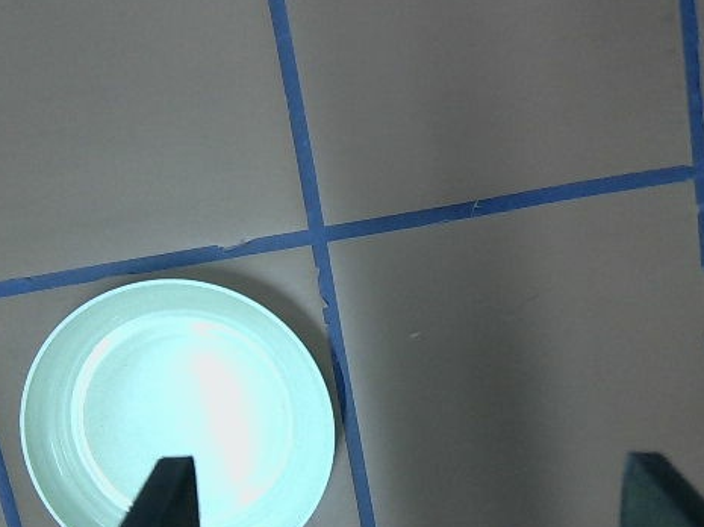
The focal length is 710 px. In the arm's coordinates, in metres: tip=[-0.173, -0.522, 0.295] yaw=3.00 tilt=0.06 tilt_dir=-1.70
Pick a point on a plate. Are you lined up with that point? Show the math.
Plate: at (165, 367)
Going straight down, the gripper lands at: (386, 296)
Offset right in the picture ≈ -0.142 m
Offset up in the picture ≈ -0.044 m
Picture right, in the arm's axes = (cos(yaw), sin(yaw)) = (cos(3.00), sin(3.00)) = (-0.990, 0.141)
Picture up, in the arm's axes = (-sin(yaw), cos(yaw)) = (-0.141, -0.990)
Move = offset right × picture right + offset up × picture up = -0.142 × (-0.990, 0.141) + (-0.044) × (-0.141, -0.990) = (0.147, 0.024) m
New position = tip + move = (-0.173, -0.522) + (0.147, 0.024) = (-0.026, -0.498) m
Distance to move = √(0.147² + 0.024²) = 0.149 m
Lined up (within 0.02 m)? 0.149 ≥ 0.02, so no
